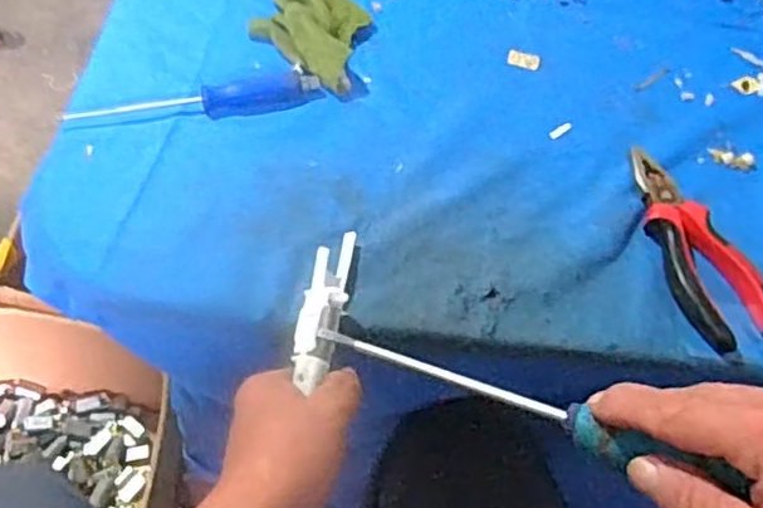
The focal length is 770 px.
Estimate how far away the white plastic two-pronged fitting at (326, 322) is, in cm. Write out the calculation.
Edges: (347, 232), (306, 395)
Physical size parallel to the image plane ≈ 10.1 cm
Size in pixels = sqrt((347 - 306)^2 + (395 - 232)^2) = 168 px
Depth = focal length * physical size / size in pixels = 770 * 10.1 / 168 = 46.3 cm
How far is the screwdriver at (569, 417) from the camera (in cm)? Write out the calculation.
Edges: (336, 331), (748, 499)
Physical size parallel to the image plane ≈ 21.6 cm
Size in pixels = sqrt((748 - 336)^2 + (499 - 331)^2) = 445 px
Depth = focal length * physical size / size in pixels = 770 * 21.6 / 445 = 37.4 cm
